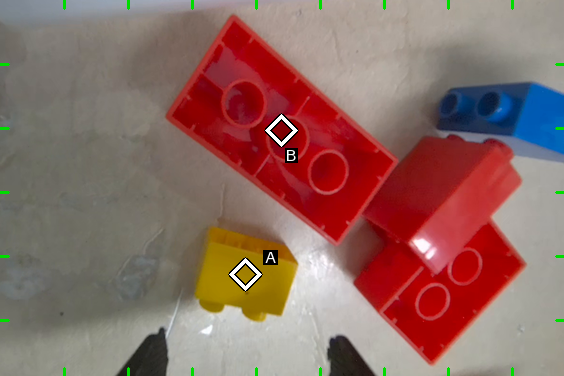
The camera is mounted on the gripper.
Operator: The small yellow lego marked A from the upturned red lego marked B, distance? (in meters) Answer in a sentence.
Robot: The distance is about 0.046m.
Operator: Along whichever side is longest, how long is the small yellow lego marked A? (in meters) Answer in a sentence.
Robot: It's about 0.032m long.
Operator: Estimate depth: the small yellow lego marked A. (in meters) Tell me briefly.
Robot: Around 0.108m.
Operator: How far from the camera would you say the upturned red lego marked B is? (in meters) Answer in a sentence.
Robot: The camera is 0.100m from the upturned red lego marked B.
